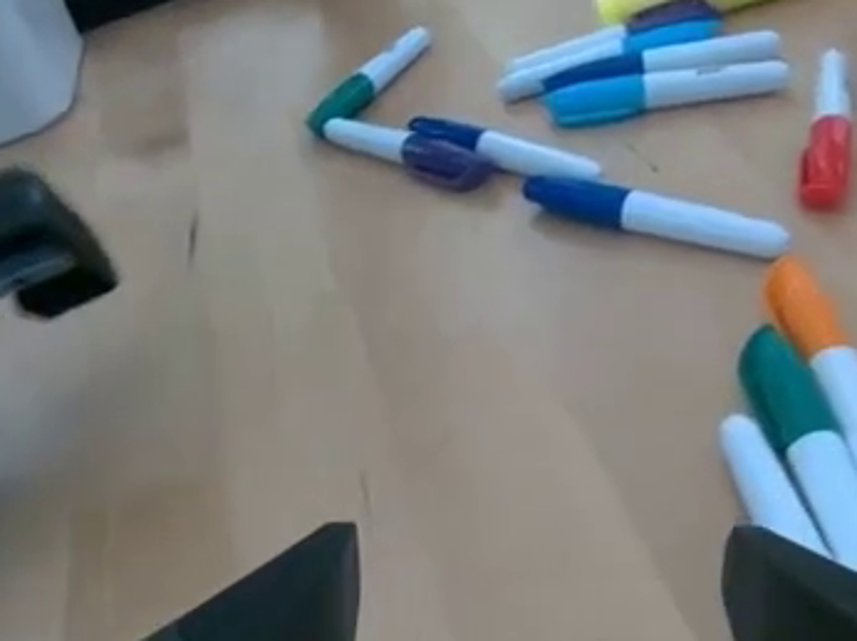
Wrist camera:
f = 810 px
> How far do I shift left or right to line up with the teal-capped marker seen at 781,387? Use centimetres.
Right 6.3 cm.
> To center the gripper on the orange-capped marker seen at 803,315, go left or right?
Right.
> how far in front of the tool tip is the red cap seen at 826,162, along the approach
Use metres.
Around 0.163 m.
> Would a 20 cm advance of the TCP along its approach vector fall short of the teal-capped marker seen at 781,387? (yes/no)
No.
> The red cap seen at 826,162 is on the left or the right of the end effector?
Right.
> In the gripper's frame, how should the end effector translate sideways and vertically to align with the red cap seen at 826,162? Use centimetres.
Right 9.8 cm / up 4.8 cm.
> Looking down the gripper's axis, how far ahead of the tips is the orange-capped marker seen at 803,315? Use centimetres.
Around 10.7 cm.
